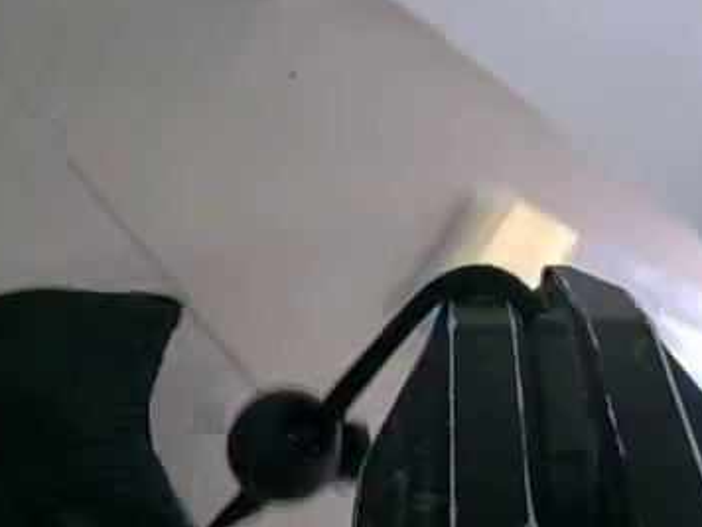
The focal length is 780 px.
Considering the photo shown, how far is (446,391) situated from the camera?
7.1 cm

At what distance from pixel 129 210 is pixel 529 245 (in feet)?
0.709

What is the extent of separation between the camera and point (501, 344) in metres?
0.075

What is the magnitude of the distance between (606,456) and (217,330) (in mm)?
233

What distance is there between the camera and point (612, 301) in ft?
0.259

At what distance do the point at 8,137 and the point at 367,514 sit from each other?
1.003 feet

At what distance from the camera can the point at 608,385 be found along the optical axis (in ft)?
0.220

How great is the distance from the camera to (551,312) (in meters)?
0.083

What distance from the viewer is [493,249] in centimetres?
40.6

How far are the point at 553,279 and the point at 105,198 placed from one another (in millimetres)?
264

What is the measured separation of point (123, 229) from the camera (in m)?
0.310

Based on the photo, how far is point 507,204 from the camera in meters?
0.456

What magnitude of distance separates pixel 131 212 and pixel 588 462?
0.278 metres

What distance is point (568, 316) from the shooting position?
77 mm

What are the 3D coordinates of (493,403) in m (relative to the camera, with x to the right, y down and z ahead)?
(0.013, 0.012, 0.069)

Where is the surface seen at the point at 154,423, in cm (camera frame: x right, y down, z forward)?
(-5.9, 4.8, 24.8)

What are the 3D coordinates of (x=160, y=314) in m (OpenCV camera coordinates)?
(-0.063, 0.017, 0.272)
